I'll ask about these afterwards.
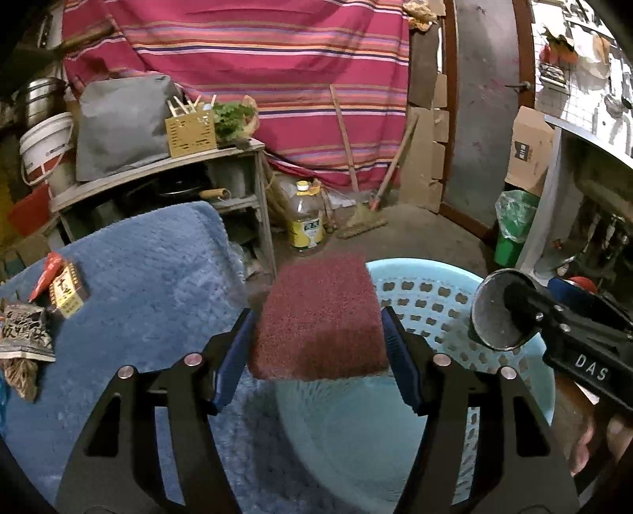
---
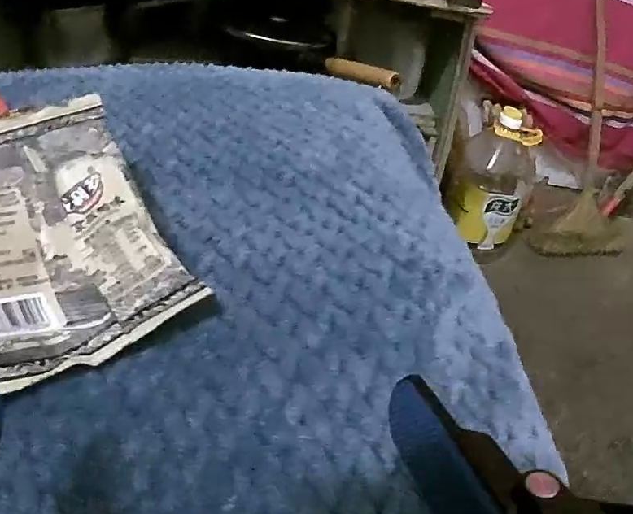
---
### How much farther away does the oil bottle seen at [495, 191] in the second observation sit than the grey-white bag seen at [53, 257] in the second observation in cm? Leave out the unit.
81.1

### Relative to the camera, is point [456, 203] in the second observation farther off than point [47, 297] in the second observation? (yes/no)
Yes

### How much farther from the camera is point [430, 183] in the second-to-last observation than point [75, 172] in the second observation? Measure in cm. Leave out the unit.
127.1

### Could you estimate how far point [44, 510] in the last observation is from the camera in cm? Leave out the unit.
11.7

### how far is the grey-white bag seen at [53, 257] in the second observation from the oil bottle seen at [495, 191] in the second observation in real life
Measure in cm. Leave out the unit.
95.0

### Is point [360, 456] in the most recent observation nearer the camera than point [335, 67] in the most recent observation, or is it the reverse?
point [360, 456] in the most recent observation

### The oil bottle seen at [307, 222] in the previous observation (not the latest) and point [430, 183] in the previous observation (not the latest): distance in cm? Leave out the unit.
95.1

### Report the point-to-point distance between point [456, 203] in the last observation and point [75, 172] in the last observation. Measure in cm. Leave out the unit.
93.9

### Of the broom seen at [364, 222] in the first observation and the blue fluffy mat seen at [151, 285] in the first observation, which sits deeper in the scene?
broom

